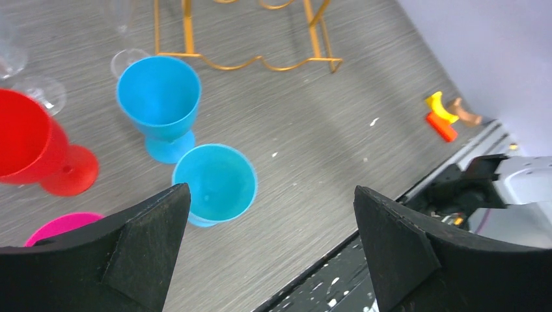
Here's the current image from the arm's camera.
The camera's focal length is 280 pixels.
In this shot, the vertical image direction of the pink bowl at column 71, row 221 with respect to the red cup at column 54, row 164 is down.
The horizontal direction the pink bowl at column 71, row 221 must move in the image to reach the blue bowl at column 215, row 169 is right.
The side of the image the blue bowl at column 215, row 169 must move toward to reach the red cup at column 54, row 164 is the left.
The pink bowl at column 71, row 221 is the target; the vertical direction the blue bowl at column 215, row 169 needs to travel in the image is down.
